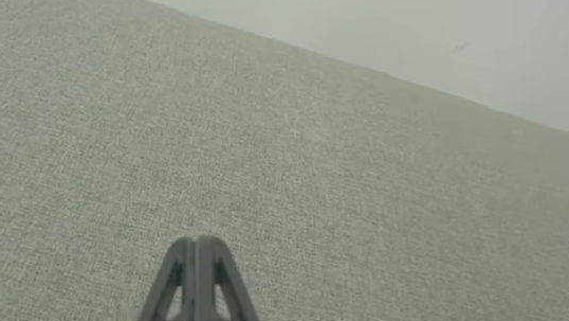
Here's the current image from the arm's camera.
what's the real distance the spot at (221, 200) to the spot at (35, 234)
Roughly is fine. Just about 0.09 m.
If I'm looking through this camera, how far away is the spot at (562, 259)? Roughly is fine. That's 0.30 m.
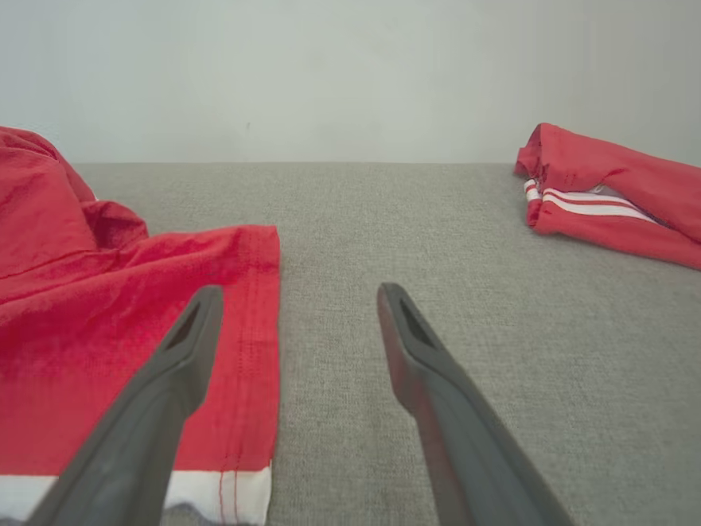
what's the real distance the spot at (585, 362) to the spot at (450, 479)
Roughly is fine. Just about 0.17 m.
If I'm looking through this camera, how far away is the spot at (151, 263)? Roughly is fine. That's 0.19 m.
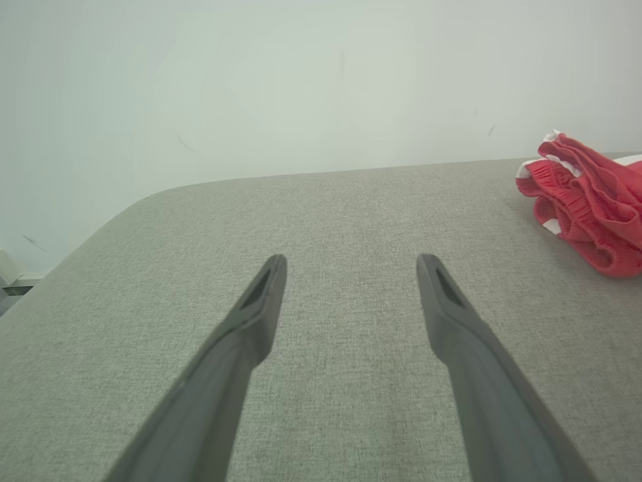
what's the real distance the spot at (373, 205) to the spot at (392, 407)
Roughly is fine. Just about 0.22 m.
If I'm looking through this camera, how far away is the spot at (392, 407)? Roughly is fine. That's 0.17 m.
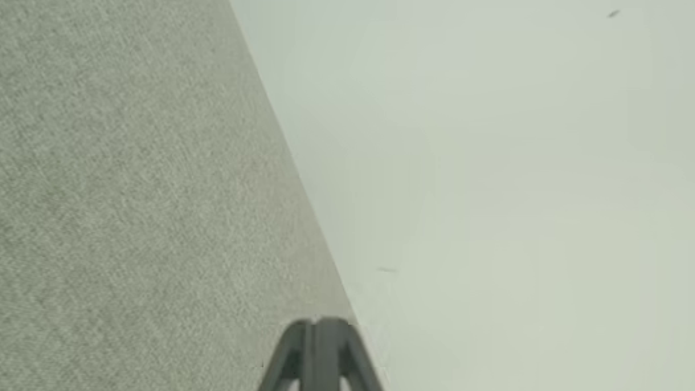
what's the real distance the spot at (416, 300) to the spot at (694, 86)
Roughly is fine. Just about 0.32 m.
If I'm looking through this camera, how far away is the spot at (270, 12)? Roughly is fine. That's 0.59 m.
